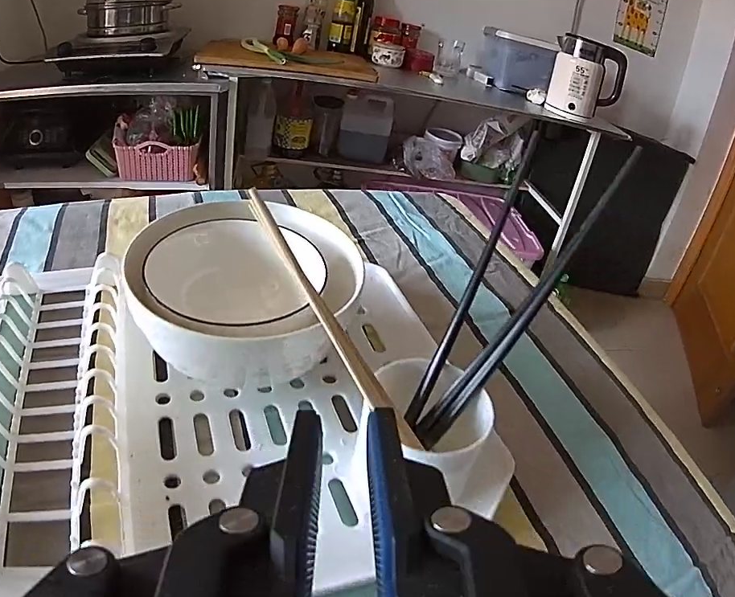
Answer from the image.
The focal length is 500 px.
how much further back is point (676, 207) compared to point (163, 78)
Report lengths in mm. 755 mm
how much further back is point (470, 56) compared to point (199, 178)
Report lengths in mm. 331 mm
how much further back is point (335, 96) compared to point (148, 536)
Report lengths in mm. 1240 mm
